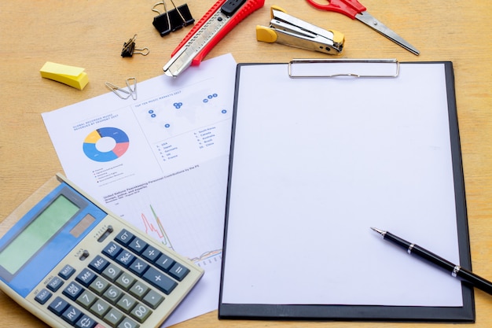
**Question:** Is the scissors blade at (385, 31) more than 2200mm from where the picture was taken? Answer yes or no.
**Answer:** No.

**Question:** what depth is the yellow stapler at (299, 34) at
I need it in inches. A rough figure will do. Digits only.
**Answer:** 35

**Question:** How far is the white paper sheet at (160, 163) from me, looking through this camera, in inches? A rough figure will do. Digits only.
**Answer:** 33

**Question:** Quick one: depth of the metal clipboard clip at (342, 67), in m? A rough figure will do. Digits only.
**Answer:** 0.86

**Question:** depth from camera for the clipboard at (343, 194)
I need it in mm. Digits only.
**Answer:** 789

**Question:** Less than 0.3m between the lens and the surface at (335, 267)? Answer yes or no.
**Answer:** No.

